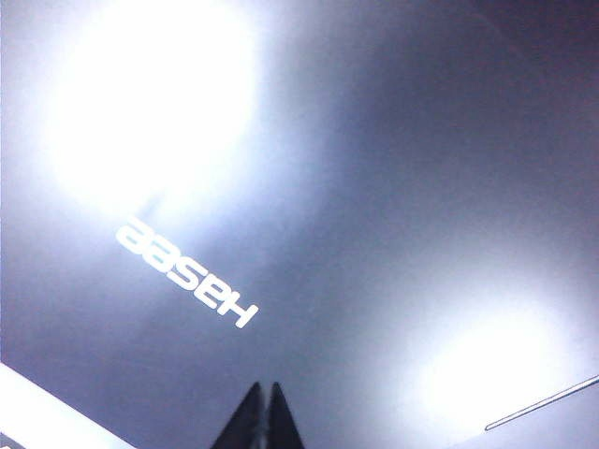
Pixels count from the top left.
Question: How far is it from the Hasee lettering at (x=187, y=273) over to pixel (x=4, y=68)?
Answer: 3.0 inches

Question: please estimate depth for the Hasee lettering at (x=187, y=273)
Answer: 5.3 inches

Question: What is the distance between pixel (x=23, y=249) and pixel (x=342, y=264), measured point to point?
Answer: 3.9 inches

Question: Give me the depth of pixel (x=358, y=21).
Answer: 4.4 inches

